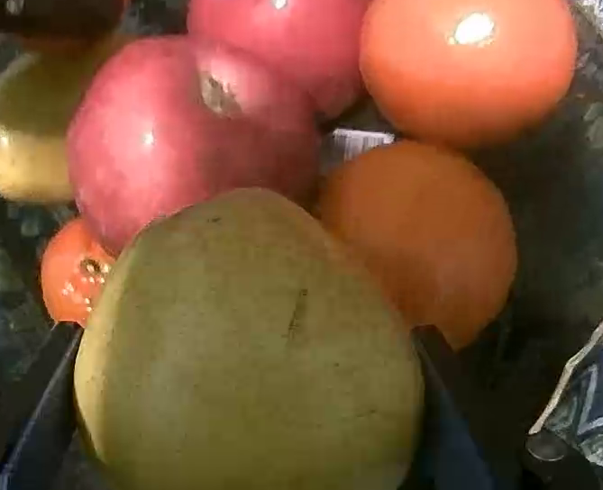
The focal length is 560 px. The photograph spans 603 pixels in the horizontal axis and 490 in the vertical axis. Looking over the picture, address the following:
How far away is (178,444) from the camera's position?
8.6cm

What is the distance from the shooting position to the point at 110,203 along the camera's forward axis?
0.430 feet

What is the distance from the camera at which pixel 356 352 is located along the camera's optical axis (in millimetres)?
93

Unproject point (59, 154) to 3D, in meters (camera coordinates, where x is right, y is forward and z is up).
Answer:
(-0.079, 0.168, 0.029)

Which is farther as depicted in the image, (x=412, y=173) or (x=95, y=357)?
(x=412, y=173)

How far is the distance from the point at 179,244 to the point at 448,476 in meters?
0.063

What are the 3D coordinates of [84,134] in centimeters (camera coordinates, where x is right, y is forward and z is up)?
(-5.5, 13.2, 2.8)

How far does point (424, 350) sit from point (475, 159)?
0.077 meters

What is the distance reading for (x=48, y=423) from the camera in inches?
3.39

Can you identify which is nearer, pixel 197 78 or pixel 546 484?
pixel 546 484

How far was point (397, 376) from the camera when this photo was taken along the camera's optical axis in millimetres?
97

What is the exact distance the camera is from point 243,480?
86mm

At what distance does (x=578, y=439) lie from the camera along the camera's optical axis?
0.143 m

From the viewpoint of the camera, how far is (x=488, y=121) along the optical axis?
142 mm

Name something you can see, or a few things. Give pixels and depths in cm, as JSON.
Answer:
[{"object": "big green pear", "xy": [248, 377], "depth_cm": 8.6}]

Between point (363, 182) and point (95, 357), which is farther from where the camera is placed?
point (363, 182)

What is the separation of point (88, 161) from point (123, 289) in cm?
5.0

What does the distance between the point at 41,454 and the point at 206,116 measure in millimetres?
84
